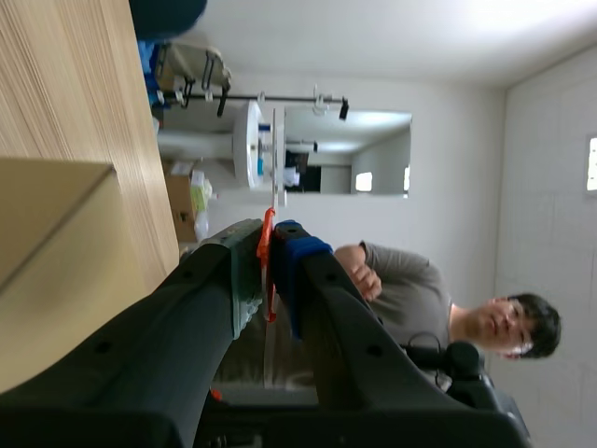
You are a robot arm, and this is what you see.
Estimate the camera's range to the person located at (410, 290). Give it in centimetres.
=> 107.7 centimetres
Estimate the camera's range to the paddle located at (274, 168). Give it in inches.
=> 95.3 inches
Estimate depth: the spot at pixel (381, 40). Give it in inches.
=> 71.7 inches
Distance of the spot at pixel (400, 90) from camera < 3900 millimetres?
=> yes
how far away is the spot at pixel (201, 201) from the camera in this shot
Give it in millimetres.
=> 2137 millimetres
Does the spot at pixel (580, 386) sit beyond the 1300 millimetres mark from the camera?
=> yes
